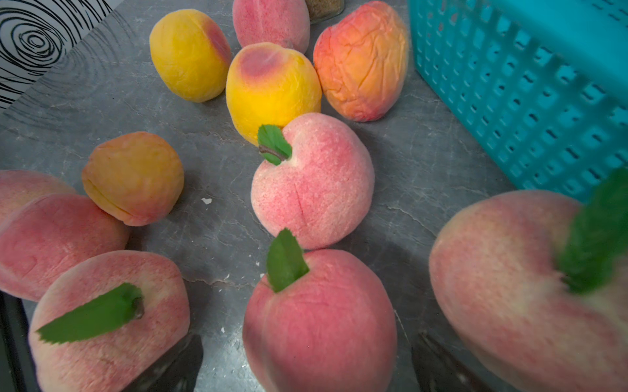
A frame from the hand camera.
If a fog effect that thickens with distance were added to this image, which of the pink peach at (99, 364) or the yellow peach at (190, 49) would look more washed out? The yellow peach.
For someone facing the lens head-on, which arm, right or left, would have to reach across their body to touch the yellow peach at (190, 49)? Left.
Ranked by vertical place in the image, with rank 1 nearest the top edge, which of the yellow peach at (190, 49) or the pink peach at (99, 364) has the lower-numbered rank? The yellow peach.
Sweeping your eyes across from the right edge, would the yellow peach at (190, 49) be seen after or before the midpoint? After.
